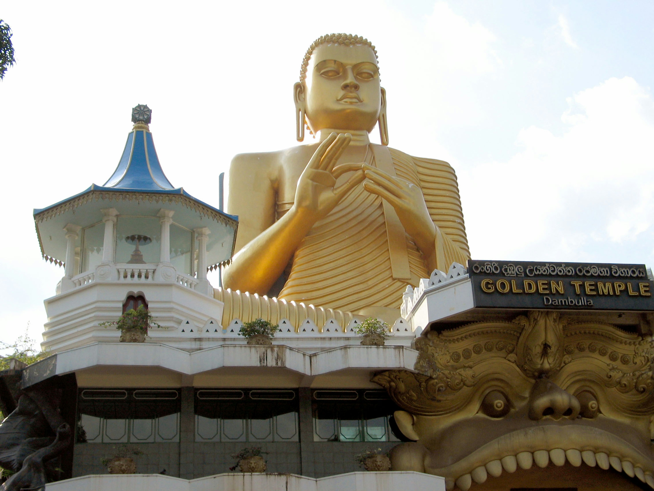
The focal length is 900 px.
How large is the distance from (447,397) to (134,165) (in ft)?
22.4

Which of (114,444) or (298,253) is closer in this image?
(114,444)

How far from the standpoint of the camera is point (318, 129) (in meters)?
21.9

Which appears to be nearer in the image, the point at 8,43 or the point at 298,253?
the point at 8,43

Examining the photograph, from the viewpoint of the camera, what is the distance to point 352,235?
1950 cm

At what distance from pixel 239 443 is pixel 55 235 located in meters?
5.16

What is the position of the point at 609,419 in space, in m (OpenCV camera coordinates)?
(4.42, 2.71, 14.13)

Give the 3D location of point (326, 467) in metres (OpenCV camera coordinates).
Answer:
(0.00, 3.23, 13.14)

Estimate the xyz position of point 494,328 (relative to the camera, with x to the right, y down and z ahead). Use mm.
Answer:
(2589, 1281, 13969)

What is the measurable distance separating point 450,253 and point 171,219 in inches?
260

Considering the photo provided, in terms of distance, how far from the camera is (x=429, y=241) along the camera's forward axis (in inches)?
741

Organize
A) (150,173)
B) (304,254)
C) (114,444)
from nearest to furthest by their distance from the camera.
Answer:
(114,444), (150,173), (304,254)

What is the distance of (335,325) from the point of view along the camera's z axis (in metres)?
14.3

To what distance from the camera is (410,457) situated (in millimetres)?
13258

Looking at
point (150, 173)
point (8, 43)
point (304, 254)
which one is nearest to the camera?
point (8, 43)

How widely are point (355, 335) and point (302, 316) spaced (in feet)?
8.59

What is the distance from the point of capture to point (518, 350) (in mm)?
14000

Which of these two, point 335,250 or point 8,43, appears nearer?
point 8,43

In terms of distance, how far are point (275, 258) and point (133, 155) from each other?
4.03 metres

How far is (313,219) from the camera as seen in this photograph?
18.3m

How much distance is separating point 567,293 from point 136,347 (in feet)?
21.1

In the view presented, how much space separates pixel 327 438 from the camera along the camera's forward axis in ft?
44.1

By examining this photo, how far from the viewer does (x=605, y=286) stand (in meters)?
13.8
